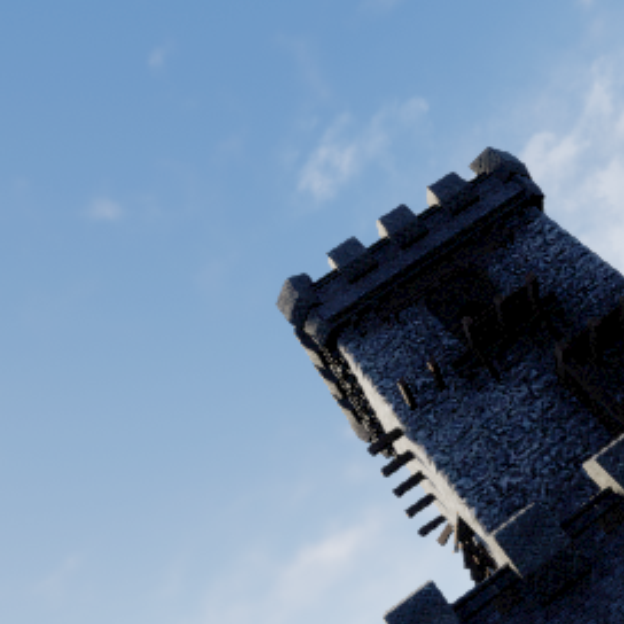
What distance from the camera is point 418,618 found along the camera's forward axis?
617 inches

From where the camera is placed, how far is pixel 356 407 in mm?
32771

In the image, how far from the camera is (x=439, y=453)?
24008 millimetres

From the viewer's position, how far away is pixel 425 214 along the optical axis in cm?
3029

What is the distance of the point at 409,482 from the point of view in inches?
1124

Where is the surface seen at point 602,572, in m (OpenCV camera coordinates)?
(6.46, 5.74, 15.32)

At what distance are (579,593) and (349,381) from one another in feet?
52.7

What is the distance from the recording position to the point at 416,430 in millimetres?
24856

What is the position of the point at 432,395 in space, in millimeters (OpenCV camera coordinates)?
(4432, 3003, 25434)

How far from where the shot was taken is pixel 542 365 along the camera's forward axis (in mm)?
24612

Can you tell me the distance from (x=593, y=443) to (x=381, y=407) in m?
7.98

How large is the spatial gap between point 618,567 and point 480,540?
897cm

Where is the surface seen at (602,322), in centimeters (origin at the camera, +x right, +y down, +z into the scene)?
(956, 38, 2285)

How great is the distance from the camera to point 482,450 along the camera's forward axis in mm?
23505

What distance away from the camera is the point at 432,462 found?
24.0 m

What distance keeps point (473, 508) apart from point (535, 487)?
204 cm

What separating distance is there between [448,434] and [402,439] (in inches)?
140
